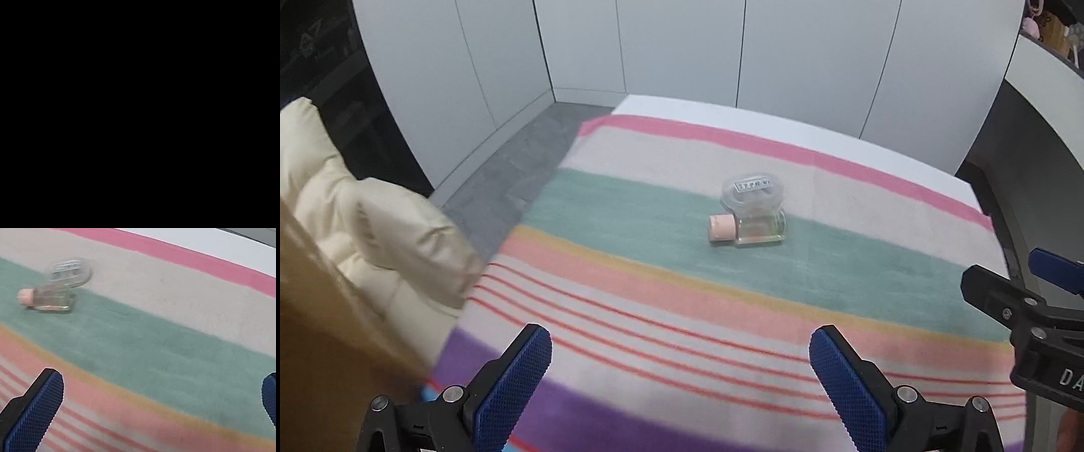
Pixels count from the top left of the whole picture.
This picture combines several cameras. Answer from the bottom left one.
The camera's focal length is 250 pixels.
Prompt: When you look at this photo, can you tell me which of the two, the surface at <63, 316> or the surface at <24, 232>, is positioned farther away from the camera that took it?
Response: The surface at <24, 232>.

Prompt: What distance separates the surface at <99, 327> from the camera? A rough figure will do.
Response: 262 millimeters.

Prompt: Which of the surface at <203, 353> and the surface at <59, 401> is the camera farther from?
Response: The surface at <203, 353>.

